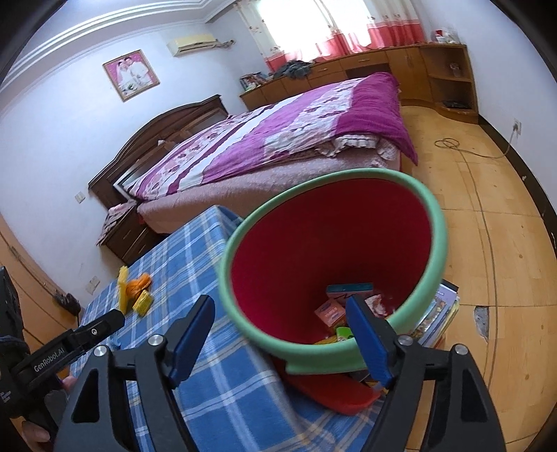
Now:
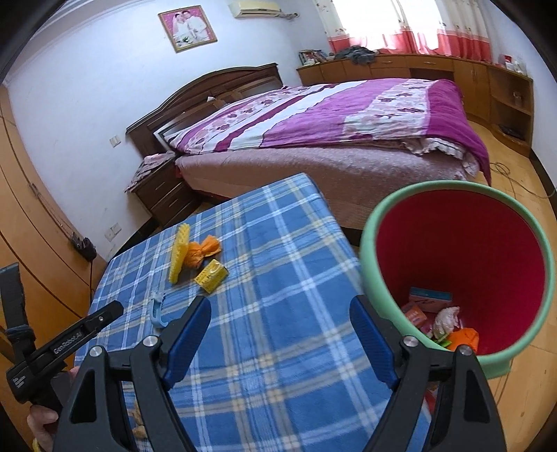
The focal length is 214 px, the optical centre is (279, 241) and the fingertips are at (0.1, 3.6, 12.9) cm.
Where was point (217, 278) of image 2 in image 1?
[146, 304]
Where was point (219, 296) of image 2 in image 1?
[148, 317]
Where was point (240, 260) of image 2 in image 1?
[161, 287]
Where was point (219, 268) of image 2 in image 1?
[145, 296]
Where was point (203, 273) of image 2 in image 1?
[137, 301]
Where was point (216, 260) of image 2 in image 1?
[145, 291]
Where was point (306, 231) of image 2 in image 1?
[203, 256]
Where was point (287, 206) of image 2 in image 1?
[196, 238]
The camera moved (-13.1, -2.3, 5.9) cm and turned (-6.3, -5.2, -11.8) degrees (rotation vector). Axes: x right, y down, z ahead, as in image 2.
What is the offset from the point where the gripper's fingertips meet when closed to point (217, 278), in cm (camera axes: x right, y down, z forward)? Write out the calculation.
Match in image 1: (146, 304)
Lens distortion: too large to triangulate
Depth ≈ 27.2 cm
Right of the camera ≈ -8.2 cm
Down from the camera ≈ 4.9 cm
From the fingertips = (right, down, depth) - fingertips = (-8.2, 4.9, 27.2) - (0.1, 3.6, 12.9) = (-8.3, 1.3, 14.3) cm
Is that point where the fingertips would close? no
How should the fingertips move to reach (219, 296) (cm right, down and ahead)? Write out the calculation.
Match in image 1: (148, 317)
Lens distortion: too large to triangulate
Depth ≈ 26.0 cm
Right of the camera ≈ -7.7 cm
Down from the camera ≈ 7.0 cm
From the fingertips = (right, down, depth) - fingertips = (-7.7, 7.0, 26.0) - (0.1, 3.6, 12.9) = (-7.8, 3.4, 13.1) cm
Is that point where the fingertips would close? no
